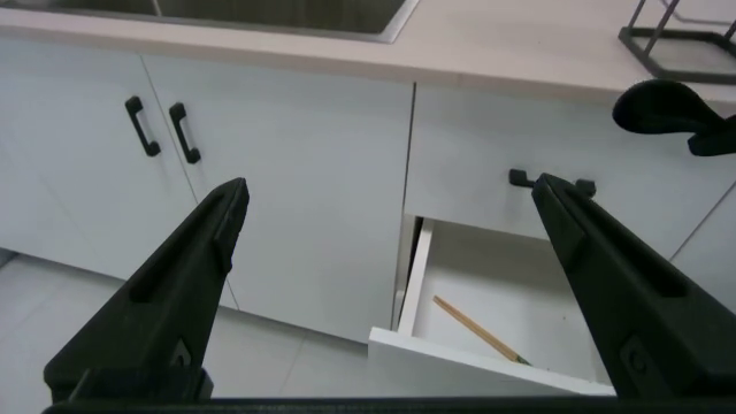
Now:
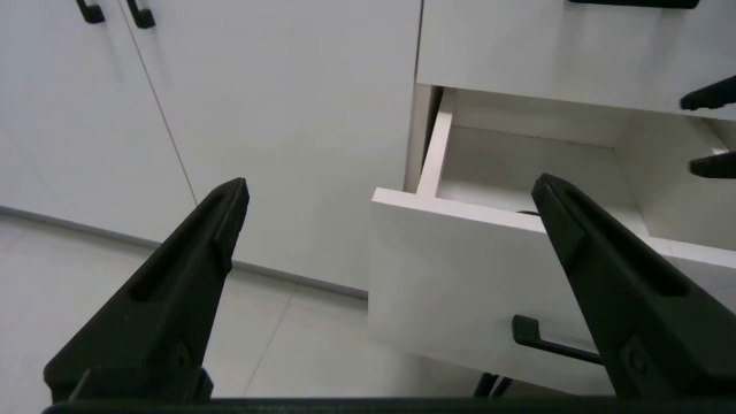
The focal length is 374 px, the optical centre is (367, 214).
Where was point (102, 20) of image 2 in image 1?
[159, 151]
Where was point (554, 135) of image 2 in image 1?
hidden
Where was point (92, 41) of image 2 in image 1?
[148, 167]
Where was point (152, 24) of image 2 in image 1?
[198, 159]
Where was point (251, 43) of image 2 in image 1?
[277, 177]
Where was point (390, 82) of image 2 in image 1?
[384, 211]
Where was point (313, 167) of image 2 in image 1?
[323, 257]
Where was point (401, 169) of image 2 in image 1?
[393, 264]
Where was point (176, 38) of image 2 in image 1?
[217, 168]
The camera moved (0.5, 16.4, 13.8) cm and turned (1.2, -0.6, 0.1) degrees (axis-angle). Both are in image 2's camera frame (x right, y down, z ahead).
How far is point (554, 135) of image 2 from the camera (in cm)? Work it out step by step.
Match in image 1: hidden, so can't triangulate
Depth by eye: about 65.4 cm
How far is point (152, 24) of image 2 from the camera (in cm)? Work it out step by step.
Match in image 1: (198, 159)
Lens distortion: small
Without the rotation = (198, 159) rotated by (-1.2, 0.6, -0.1) degrees = (203, 168)
Disparity in y = 168 - 24 = 144 px
Pixels from centre = 168 - 214 = -46 px
Depth = (focal length * move down - pixels from centre * move ahead) / disparity = (374 * 16.4 - (-46) * 13.8) / 144 = (6133.6 - (-634.8)) / 144 = 6768.4 / 144 = 47.0 cm
